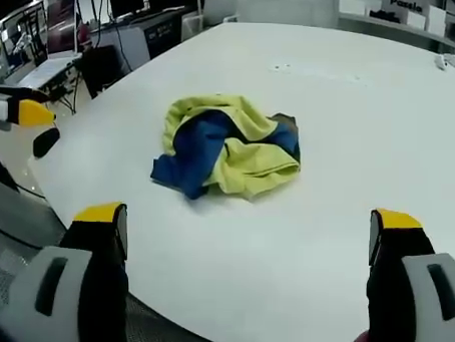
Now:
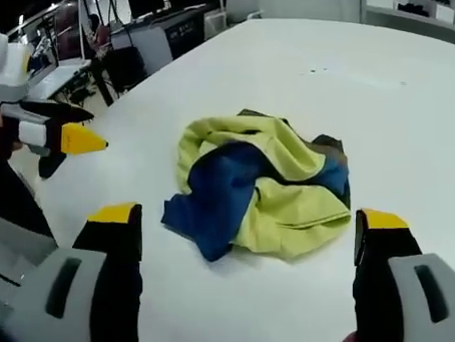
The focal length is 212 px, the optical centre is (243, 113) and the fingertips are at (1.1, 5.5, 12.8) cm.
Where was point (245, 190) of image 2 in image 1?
[216, 141]
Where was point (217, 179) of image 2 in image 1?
[196, 136]
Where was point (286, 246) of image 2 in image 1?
[248, 186]
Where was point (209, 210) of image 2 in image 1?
[189, 162]
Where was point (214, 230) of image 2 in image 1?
[193, 176]
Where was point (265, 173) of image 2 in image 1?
[232, 134]
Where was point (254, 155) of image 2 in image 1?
[224, 120]
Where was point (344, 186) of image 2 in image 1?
[294, 146]
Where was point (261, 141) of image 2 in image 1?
[229, 111]
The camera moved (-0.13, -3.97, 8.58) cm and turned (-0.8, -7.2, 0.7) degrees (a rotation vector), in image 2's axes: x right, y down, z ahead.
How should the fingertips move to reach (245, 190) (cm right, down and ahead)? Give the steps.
Match in image 1: (216, 141)
Lens distortion: small
Corrected for the turn = (216, 141) rotated by (0.8, 7.2, -0.7) degrees = (243, 138)
Parallax in y = 138 − 190 = -52 px
Pixels from centre = 138 − 113 = 25 px
Depth = (focal length × move down − pixels from centre × move ahead) / parallax = (212 × (-3.97) − 25 × 8.58) / (-52) = (-841.64 − 214.5) / (-52) = -1056.14 / (-52) = 20.3 cm
Right of the camera ≈ 0.2 cm
Down from the camera ≈ 7.7 cm
Offset = (right, down, depth) − fingertips = (0.2, 7.7, 20.3) − (1.1, 5.5, 12.8) = (-0.9, 2.2, 7.5) cm
Would the fingertips close on that exact spot? no
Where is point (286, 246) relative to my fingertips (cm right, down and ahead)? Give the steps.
Match in image 1: (248, 186)
Lens distortion: too large to triangulate
Depth by eye ≈ 17.9 cm
Right of the camera ≈ 4.3 cm
Down from the camera ≈ 13.2 cm
Offset = (right, down, depth) − fingertips = (4.3, 13.2, 17.9) − (1.1, 5.5, 12.8) = (3.2, 7.7, 5.1) cm
Would the fingertips close on that exact spot? no
